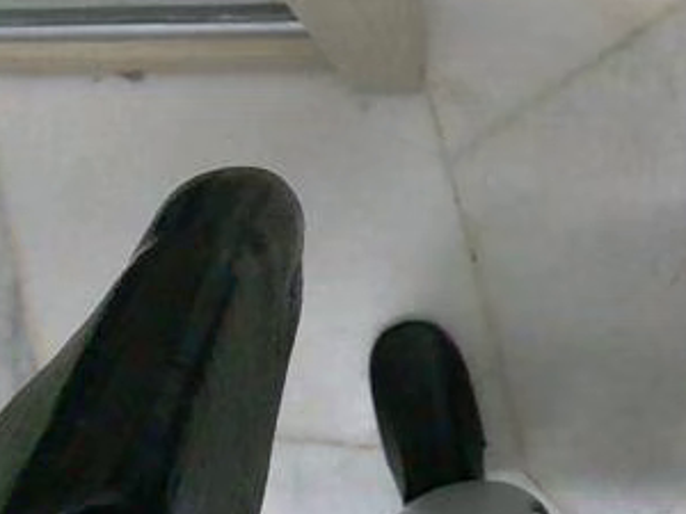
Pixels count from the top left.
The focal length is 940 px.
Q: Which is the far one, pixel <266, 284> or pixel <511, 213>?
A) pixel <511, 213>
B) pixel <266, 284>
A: A) pixel <511, 213>
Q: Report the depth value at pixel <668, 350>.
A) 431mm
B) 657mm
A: B) 657mm
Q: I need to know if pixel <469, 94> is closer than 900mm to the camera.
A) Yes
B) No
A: A) Yes
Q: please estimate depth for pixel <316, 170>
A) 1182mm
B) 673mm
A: B) 673mm
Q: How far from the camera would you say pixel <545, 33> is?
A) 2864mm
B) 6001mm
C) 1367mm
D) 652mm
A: D) 652mm
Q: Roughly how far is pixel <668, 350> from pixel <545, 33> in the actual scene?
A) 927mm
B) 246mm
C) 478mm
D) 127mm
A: B) 246mm
